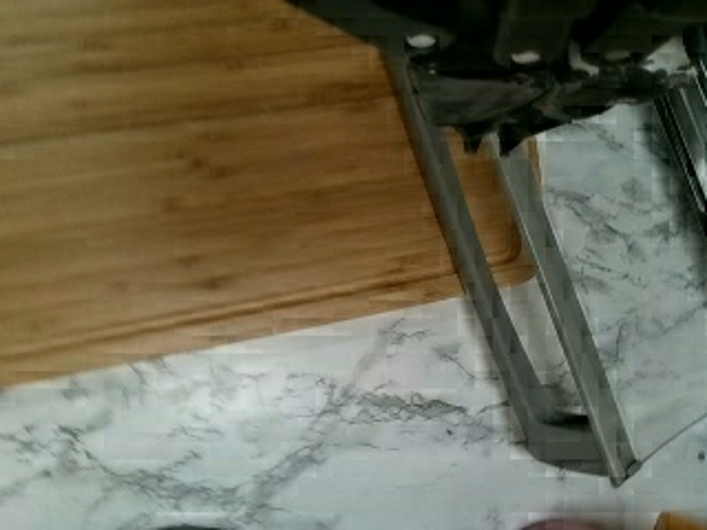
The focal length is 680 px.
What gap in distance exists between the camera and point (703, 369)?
0.48m

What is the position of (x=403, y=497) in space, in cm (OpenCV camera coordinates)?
(3.1, 14.5, 42.5)

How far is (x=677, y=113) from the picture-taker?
469 mm

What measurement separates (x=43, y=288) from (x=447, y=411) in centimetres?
25.1

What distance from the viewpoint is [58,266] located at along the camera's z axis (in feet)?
1.26

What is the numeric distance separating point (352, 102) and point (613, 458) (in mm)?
258

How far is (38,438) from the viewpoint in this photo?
1.279ft

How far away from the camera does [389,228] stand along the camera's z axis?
1.394 ft

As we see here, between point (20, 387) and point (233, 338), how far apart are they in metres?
0.12

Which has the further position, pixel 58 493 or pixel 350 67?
pixel 350 67

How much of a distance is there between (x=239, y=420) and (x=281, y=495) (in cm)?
5.1

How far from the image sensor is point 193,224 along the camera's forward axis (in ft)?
1.32

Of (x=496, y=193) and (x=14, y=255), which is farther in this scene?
(x=496, y=193)

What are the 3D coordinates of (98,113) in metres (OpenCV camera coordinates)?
(-0.147, -0.087, 0.396)

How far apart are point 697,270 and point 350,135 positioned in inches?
10.60

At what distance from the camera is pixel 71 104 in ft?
1.29

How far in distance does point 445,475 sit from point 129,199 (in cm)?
25.6

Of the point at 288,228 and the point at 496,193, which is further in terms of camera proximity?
the point at 496,193

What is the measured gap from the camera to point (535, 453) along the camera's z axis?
407 mm

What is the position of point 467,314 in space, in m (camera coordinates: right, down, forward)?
(0.075, 0.033, 0.447)

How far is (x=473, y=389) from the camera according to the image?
1.450 ft
